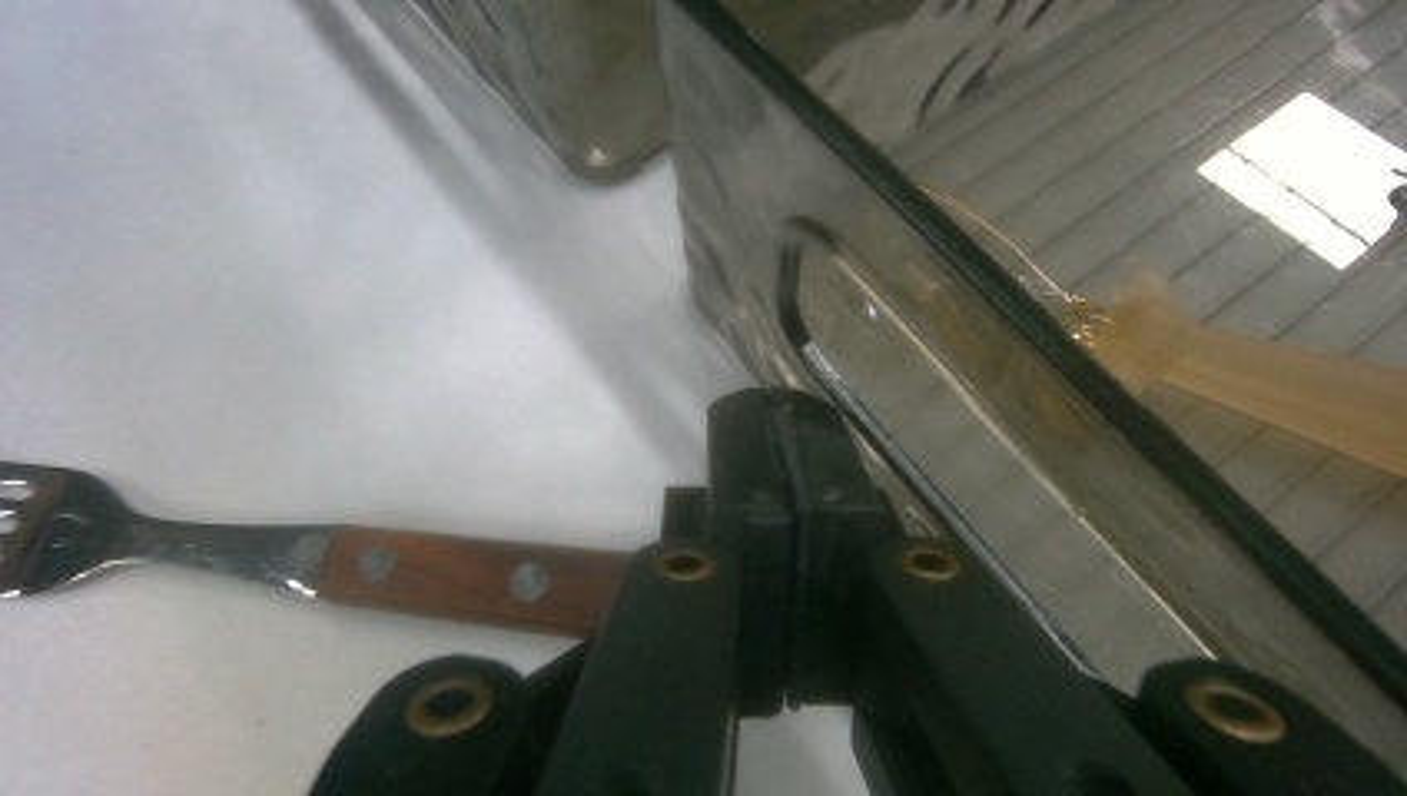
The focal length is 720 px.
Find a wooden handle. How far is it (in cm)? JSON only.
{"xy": [529, 588], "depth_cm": 11.2}
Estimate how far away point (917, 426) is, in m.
0.133
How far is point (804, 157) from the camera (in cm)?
7.2
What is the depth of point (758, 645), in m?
0.075
